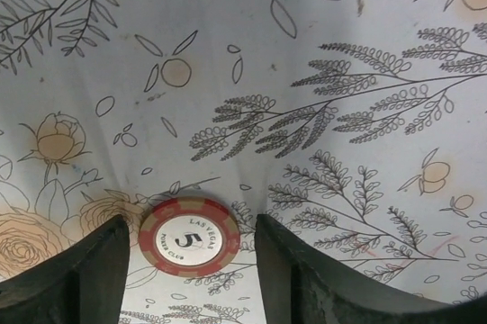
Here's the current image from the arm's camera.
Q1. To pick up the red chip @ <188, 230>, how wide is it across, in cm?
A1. 3.9

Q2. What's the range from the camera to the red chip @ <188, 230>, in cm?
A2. 14.8

